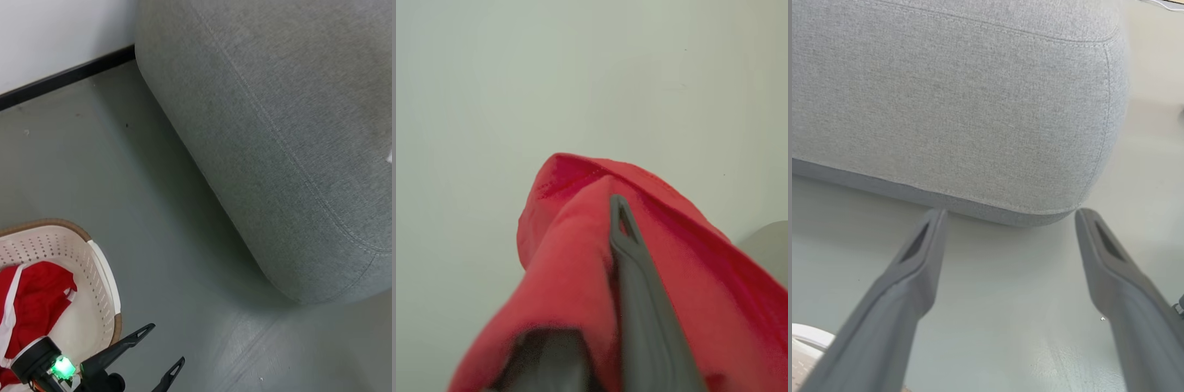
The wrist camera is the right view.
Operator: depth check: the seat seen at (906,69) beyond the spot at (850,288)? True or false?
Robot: False.
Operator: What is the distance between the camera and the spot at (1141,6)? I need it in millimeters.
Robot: About 1439 mm.
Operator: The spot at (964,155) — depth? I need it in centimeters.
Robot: About 37 cm.
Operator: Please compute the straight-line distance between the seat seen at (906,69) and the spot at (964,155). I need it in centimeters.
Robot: About 11 cm.
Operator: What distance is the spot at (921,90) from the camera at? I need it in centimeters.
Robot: About 33 cm.
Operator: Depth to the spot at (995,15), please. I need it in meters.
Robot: About 0.29 m.
